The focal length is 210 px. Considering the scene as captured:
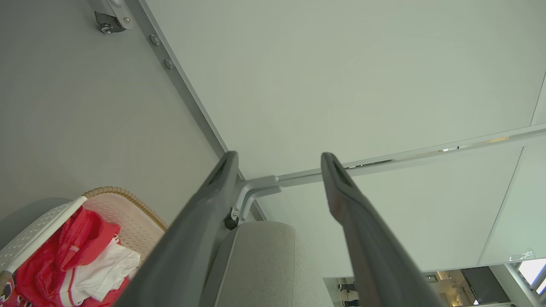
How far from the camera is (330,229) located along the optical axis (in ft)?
3.70

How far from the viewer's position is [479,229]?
994 millimetres

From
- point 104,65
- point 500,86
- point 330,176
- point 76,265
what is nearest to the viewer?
point 330,176

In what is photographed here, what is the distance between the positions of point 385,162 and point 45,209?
100.6 cm

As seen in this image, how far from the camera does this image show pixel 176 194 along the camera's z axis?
2.219 feet

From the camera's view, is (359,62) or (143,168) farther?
(359,62)

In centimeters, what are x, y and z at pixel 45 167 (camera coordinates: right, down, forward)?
(-43.5, 3.9, 37.8)

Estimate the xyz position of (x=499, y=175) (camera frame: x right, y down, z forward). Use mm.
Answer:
(916, 114, 801)

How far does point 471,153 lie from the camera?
0.76 meters

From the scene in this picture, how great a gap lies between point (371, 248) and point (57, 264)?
0.47 meters

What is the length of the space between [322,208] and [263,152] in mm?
431

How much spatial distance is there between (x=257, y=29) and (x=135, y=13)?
0.40 meters

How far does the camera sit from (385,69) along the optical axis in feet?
2.10

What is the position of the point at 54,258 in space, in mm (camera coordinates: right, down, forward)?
(-346, 176, 307)

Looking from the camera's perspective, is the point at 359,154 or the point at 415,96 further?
the point at 359,154

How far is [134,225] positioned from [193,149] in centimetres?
40.8

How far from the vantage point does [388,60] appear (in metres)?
0.62

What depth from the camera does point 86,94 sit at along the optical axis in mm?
475

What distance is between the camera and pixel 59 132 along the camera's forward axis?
40.9 cm

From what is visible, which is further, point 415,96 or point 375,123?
point 375,123

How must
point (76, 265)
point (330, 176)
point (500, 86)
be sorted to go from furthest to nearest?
point (500, 86)
point (76, 265)
point (330, 176)

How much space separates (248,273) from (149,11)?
84.9 cm

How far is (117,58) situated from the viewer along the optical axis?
571 millimetres
